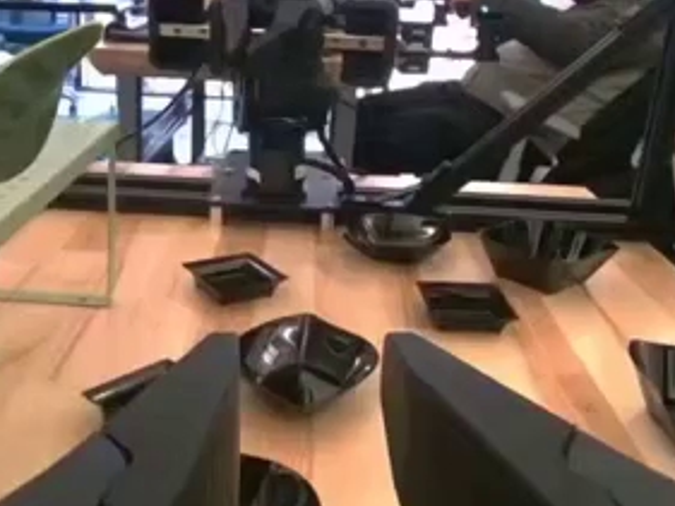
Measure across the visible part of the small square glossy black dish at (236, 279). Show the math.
Actual span ~ 6.5 cm
Edge pixels: (198, 285), (279, 272)
Span in the image = sqrt((279 - 198)**2 + (285 - 272)**2) = 82 px
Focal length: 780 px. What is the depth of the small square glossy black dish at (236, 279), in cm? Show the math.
Distance = focal length * actual span / span in the image = 780 * 6.5 / 82 = 61.8 cm
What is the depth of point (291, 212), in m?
0.746
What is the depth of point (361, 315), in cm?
57.0
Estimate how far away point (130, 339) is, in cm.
52.2
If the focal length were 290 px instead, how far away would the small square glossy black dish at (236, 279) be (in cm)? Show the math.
Distance = focal length * actual span / span in the image = 290 * 6.5 / 82 = 23.0 cm
